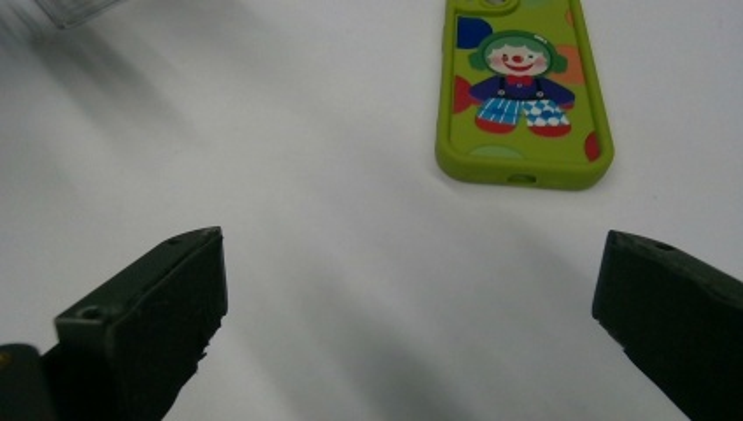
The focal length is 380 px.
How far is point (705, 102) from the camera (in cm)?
18.0
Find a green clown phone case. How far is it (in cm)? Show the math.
Location: (524, 135)
Edge pixels: (440, 94), (600, 94)
Size in the image = 600 − 440 = 160 px
True size ≈ 7.3 cm
Depth = focal length × true size / size in the image = 380 × 7.3 / 160 = 17.3 cm
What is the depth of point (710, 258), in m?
0.143
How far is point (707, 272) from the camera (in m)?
0.067
